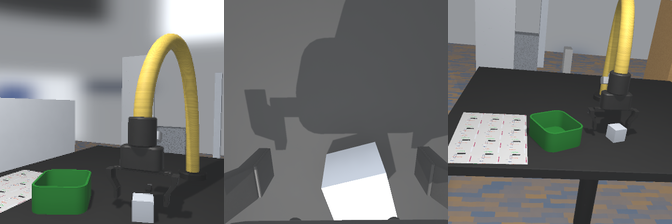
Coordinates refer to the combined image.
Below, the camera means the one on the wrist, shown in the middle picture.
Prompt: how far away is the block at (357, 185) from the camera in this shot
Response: Depth: 121 mm.

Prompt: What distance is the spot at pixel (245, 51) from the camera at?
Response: Maybe 139 mm.

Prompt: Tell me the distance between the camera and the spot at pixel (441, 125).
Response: The spot at pixel (441, 125) sits about 151 mm away.

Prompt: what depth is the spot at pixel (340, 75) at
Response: About 142 mm.

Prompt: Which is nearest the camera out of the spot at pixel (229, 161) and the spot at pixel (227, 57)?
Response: The spot at pixel (227, 57).

